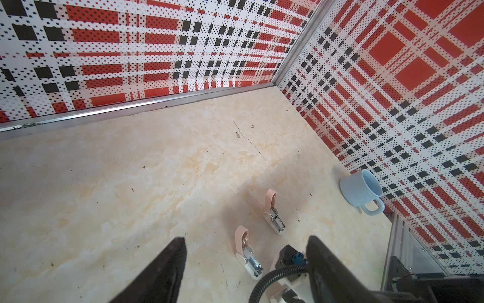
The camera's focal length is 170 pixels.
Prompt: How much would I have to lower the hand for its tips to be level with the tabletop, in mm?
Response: 273 mm

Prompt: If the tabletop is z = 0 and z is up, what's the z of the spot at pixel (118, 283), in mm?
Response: 0 mm

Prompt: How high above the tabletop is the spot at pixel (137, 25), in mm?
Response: 156 mm

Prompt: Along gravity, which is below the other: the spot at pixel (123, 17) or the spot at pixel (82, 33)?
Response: the spot at pixel (82, 33)

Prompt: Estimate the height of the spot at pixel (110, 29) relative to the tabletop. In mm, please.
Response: 146 mm

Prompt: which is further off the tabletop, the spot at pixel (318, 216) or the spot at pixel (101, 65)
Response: the spot at pixel (101, 65)

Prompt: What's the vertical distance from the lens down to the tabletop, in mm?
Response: 369 mm

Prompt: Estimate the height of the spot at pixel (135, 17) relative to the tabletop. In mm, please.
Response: 170 mm

